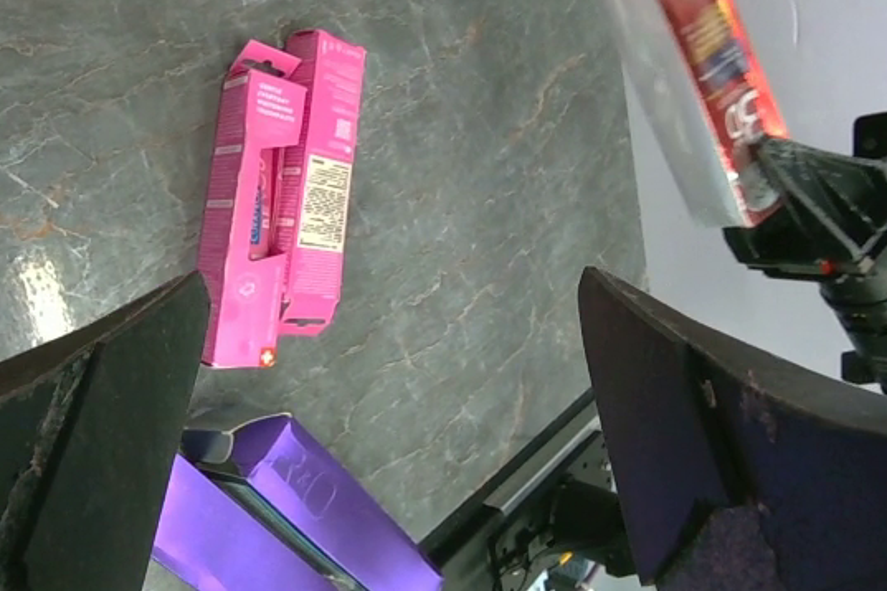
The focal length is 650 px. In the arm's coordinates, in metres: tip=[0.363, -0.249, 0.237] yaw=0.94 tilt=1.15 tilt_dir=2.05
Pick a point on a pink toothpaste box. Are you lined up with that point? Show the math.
Pink toothpaste box: at (263, 106)
Going straight down, the gripper lands at: (65, 274)
Error right in the picture: about 0.088 m
Error up in the picture: about 0.089 m
Picture right, in the arm's axes = (cos(yaw), sin(yaw)) = (cos(0.94), sin(0.94)) = (0.590, 0.808)
Picture up, in the arm's axes = (-sin(yaw), cos(yaw)) = (-0.808, 0.590)
Move = error right * picture right + error up * picture up = 0.088 * (0.590, 0.808) + 0.089 * (-0.808, 0.590) = (-0.020, 0.124) m
Goal = tip + move = (0.363, -0.249) + (-0.020, 0.124) = (0.343, -0.125) m
Distance to move = sqrt((-0.020)^2 + 0.124^2) = 0.126 m
Lined up (within 0.02 m)? 0.126 >= 0.02, so no
